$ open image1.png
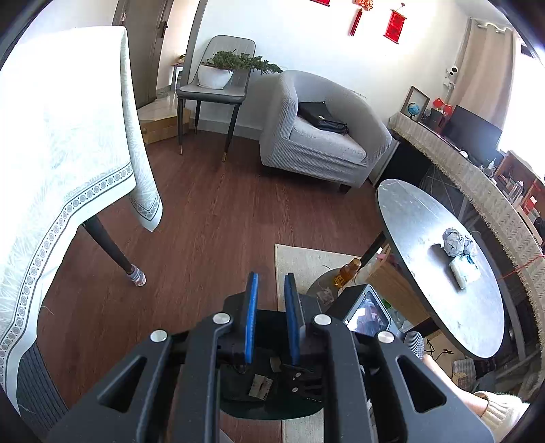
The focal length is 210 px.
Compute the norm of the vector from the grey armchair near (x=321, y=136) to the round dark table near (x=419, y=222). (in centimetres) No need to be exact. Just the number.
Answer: 83
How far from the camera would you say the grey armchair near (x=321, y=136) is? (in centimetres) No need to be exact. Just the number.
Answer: 103
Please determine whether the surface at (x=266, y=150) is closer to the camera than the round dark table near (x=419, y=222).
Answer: no
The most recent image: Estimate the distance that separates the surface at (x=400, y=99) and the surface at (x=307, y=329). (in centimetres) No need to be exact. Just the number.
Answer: 201
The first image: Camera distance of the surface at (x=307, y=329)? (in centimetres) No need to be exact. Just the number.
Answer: 8
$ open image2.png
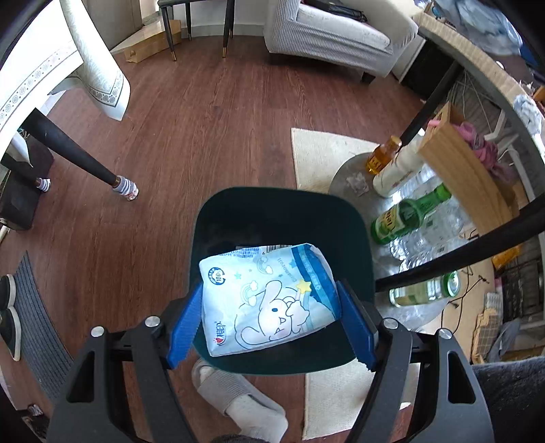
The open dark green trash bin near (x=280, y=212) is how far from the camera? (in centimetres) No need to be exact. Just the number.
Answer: 31
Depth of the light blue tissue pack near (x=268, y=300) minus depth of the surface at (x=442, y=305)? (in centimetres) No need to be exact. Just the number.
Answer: -29
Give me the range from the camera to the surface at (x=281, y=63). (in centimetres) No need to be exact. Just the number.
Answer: 87
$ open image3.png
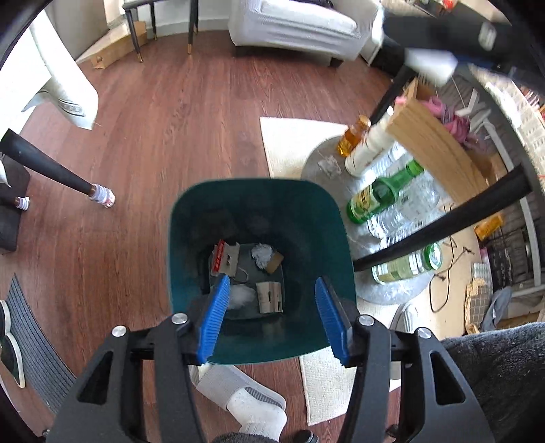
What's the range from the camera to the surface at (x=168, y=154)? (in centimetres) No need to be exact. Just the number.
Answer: 57
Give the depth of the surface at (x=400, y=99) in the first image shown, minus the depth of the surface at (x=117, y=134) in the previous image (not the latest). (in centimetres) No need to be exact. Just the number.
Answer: 71
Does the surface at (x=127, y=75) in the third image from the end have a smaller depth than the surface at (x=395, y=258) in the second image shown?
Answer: yes
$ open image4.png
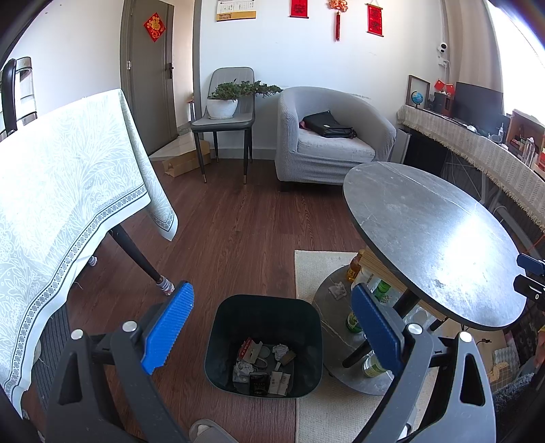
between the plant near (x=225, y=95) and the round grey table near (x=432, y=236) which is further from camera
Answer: plant
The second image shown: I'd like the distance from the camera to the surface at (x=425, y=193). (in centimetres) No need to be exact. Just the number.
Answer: 32
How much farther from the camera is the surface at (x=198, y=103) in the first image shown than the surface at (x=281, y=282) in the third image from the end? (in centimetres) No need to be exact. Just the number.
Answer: 119
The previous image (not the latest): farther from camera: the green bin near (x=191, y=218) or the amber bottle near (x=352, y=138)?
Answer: amber bottle
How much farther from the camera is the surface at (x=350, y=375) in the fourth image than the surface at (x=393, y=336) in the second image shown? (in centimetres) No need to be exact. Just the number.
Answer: 35
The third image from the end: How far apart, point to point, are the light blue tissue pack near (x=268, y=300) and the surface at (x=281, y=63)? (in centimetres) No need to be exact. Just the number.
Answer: 119
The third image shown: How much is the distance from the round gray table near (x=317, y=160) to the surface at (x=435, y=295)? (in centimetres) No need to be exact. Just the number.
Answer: 68
